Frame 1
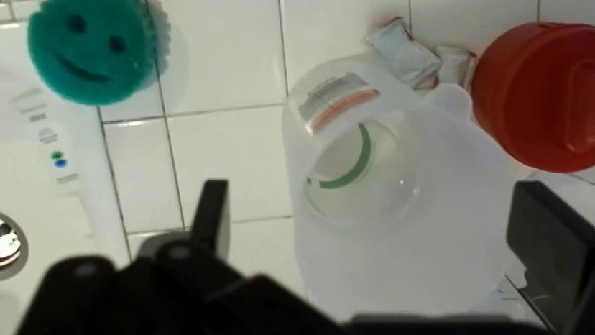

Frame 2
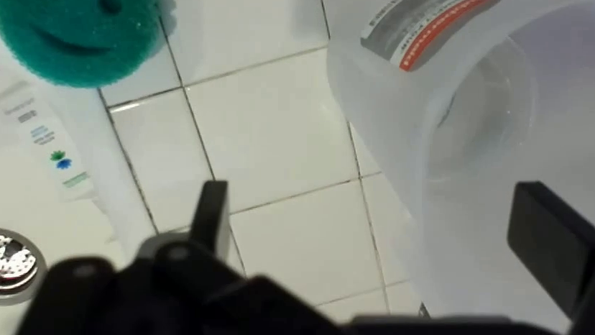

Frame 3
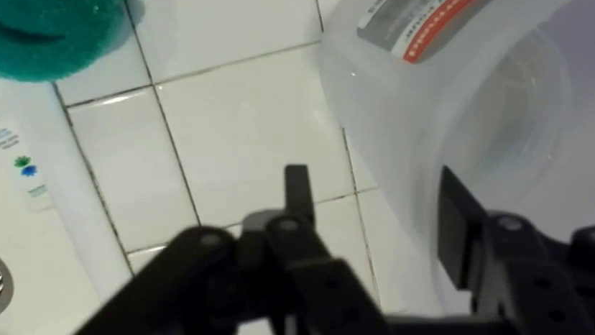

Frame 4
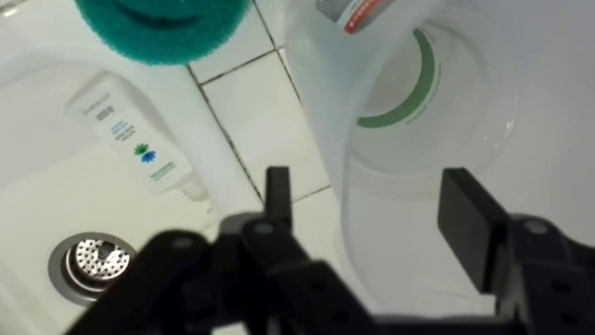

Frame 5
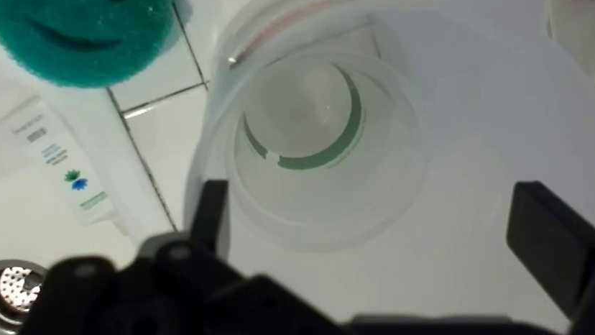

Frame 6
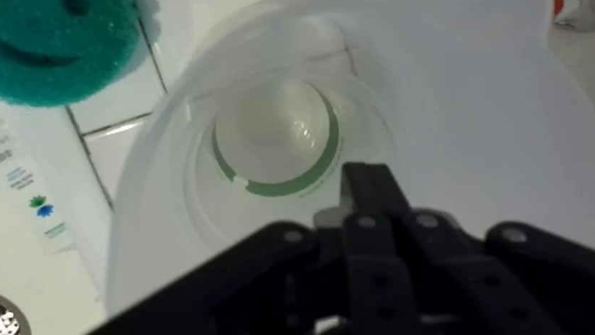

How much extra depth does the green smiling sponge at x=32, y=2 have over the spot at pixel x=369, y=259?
about 138 millimeters
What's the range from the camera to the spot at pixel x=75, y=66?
about 257 millimeters
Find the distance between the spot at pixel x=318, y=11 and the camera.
about 287 millimeters
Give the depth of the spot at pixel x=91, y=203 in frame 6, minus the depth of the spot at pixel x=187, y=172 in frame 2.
-78 millimeters
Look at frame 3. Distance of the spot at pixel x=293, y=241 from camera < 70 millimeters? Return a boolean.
false
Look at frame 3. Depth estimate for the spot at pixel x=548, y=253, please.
about 126 millimeters
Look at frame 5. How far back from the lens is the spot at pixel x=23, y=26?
about 260 millimeters
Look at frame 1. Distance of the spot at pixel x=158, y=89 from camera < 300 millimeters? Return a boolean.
false
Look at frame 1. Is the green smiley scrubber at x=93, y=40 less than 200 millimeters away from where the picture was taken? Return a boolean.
false
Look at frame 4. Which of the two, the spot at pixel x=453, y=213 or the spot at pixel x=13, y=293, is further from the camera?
the spot at pixel x=13, y=293
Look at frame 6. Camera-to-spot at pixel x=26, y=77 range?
about 252 millimeters
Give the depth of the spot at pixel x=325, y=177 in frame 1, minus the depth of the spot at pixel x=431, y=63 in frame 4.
158 millimeters
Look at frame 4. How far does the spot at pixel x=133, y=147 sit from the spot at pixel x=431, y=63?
about 301 millimeters
